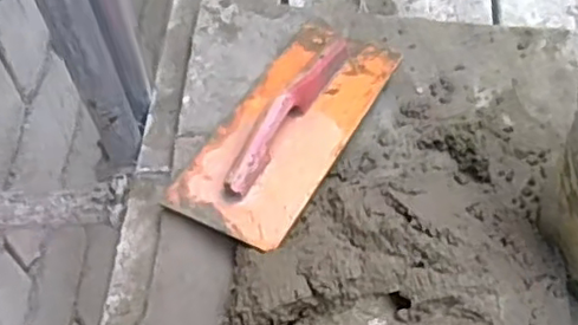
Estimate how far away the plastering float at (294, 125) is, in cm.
92.7
